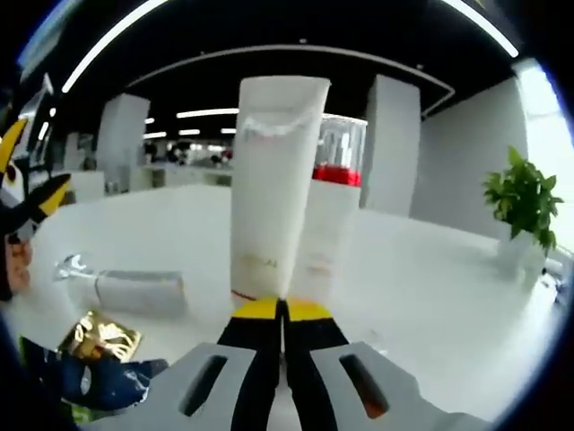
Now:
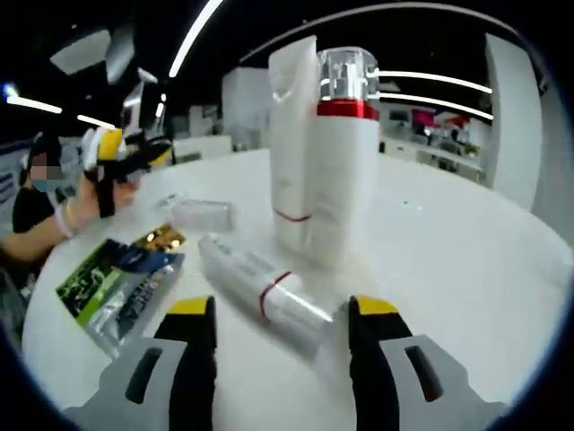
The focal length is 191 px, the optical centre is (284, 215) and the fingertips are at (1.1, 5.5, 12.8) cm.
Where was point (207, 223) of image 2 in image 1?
[158, 306]
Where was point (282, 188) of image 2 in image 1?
[263, 261]
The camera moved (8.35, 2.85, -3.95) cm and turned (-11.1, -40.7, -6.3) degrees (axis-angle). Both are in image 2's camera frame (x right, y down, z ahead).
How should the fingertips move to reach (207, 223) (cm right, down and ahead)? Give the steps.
In image 1: (158, 306)
Lens distortion: too large to triangulate
Depth by eye ~ 21.2 cm
Right of the camera ~ -9.0 cm
Down from the camera ~ 0.9 cm
From the fingertips = (right, down, depth) - fingertips = (-9.0, 0.9, 21.2) - (1.1, 5.5, 12.8) = (-10.1, -4.6, 8.4) cm
Between the fingers? no
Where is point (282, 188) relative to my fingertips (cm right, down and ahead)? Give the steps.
In image 1: (263, 261)
Lens distortion: small
Without the rotation = (263, 261) rotated by (11.1, 40.7, 6.3) degrees = (409, 232)
Disparity in x = 409 - 282 = 127 px
Pixels from centre = 409 - 284 = 125 px
Depth = (focal length * move right - pixels from centre * move ahead) / disparity = (191 * 8.35 - 125 * (-3.95)) / 127 = (1594.85 - (-493.75)) / 127 = 2088.6 / 127 = 16.4 cm
Right of the camera = (x - centre x) * depth / focal length = (282 - 284) * 16.4 / 191 = -0.2 cm
Down from the camera = (y - centre y) * depth / focal length = (188 - 215) * 16.4 / 191 = -2.3 cm
From the fingertips = (right, down, depth) - fingertips = (-0.2, -2.3, 16.4) - (1.1, 5.5, 12.8) = (-1.3, -7.8, 3.6) cm
Between the fingers? no
